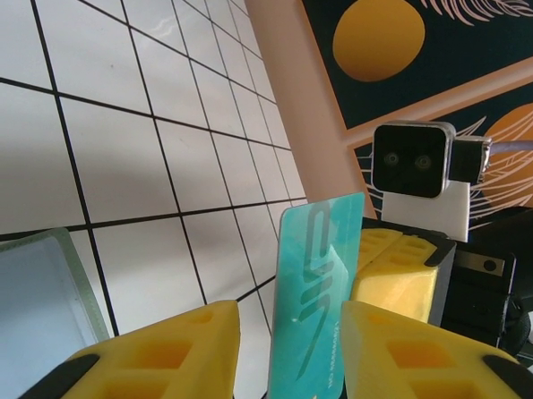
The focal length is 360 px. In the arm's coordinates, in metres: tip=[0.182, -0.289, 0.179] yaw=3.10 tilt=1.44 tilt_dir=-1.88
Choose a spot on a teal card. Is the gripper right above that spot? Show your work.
Teal card: pixel (319, 239)
Where the gripper would land: (278, 319)
Gap right in the image: about 0.001 m
Gap up in the image: about 0.023 m
Image right, in the arm's axes = (cos(yaw), sin(yaw)) = (cos(3.10), sin(3.10)) = (-0.999, 0.042)
Image up, in the arm's axes = (-sin(yaw), cos(yaw)) = (-0.042, -0.999)
Move = gap right * image right + gap up * image up = 0.001 * (-0.999, 0.042) + 0.023 * (-0.042, -0.999) = (-0.002, -0.023) m
Target = tip + move = (0.182, -0.289) + (-0.002, -0.023) = (0.180, -0.312) m
Distance to move = sqrt((-0.002)^2 + (-0.023)^2) = 0.023 m
Lined up (within 0.02 m)? 0.023 >= 0.02, so no
